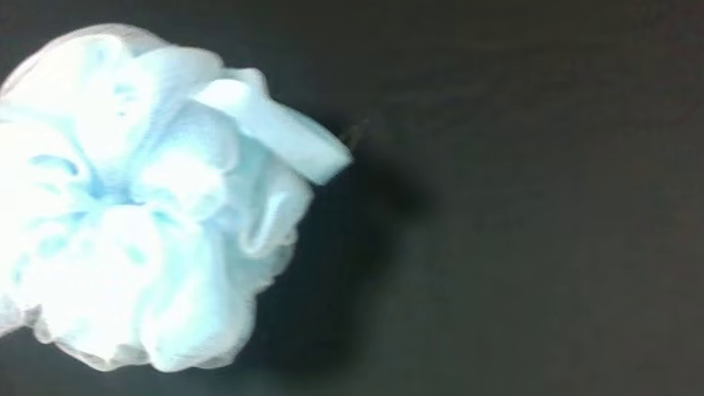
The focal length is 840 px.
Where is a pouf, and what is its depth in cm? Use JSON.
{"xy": [136, 198], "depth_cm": 32.2}
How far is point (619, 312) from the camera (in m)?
0.403
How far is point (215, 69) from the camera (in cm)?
34.1
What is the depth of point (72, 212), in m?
0.319
